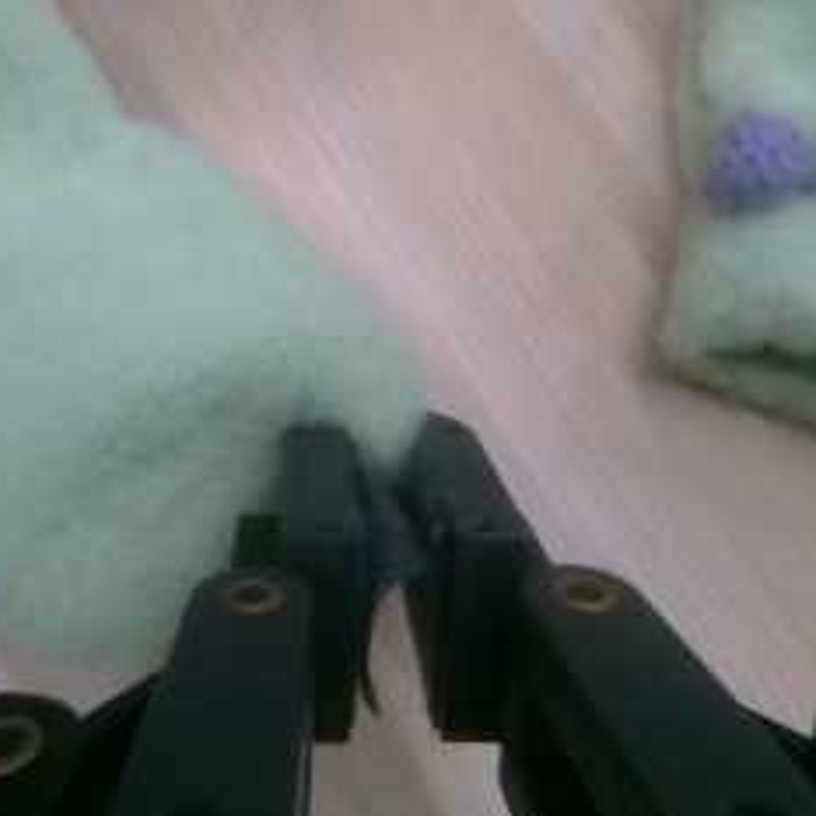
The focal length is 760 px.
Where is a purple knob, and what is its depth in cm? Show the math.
Pixel: (758, 169)
Edge pixels: (741, 209), (778, 118)
Apparent size = √((778 - 741)² + (209 - 118)²) = 98 px
Actual size ≈ 1.5 cm
Distance from the camera = focal length × actual size / apparent size = 760 × 1.5 / 98 = 11.6 cm
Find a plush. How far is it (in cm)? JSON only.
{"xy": [82, 327], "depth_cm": 10.4}
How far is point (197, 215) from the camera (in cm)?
9.8
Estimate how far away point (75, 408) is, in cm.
9.9
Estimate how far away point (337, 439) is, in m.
0.087
